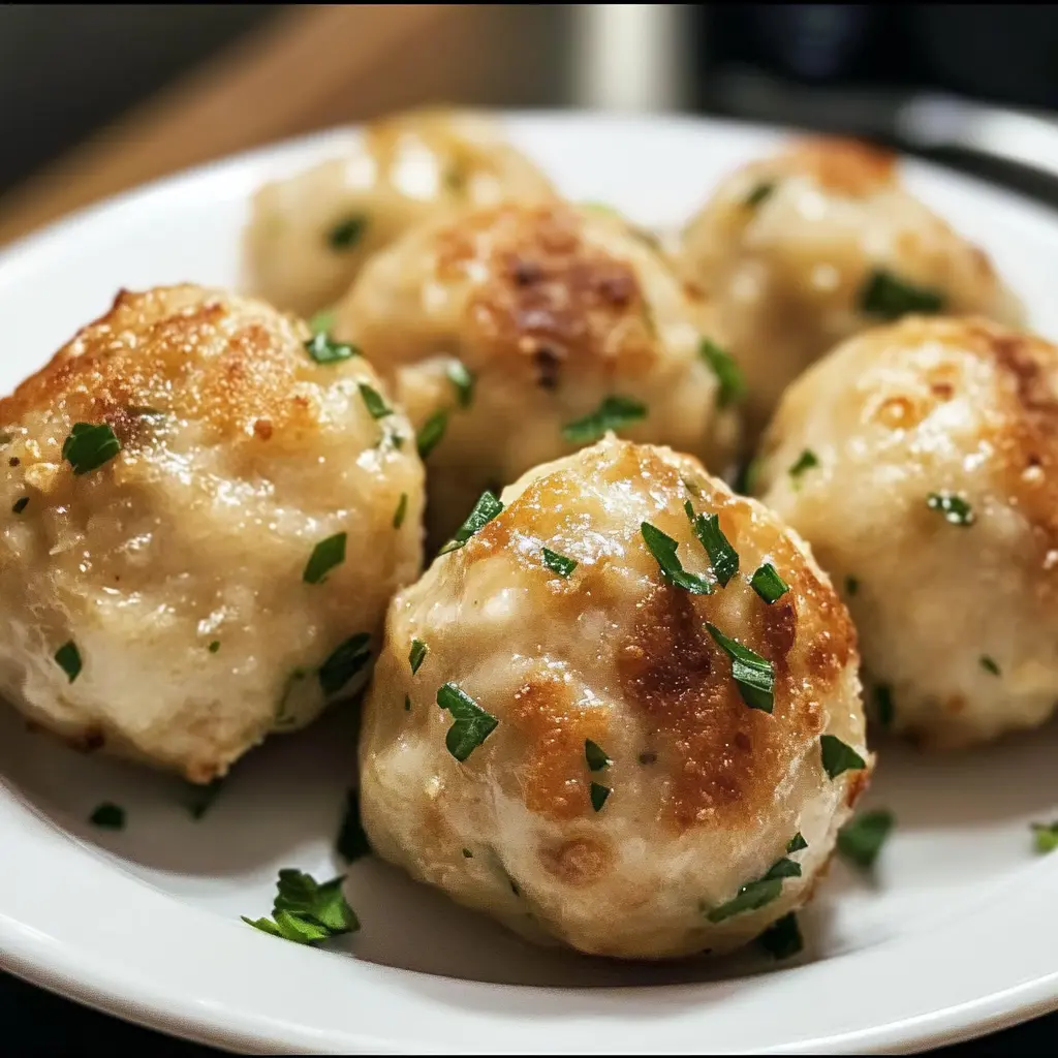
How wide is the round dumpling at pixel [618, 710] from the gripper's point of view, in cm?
roughly 4.1 centimeters

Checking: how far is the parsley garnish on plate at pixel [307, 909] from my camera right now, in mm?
roughly 165 millimeters

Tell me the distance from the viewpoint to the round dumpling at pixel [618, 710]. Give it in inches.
roughly 6.1 inches

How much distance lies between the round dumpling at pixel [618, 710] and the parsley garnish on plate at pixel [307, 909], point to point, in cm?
roughly 3.3 centimeters

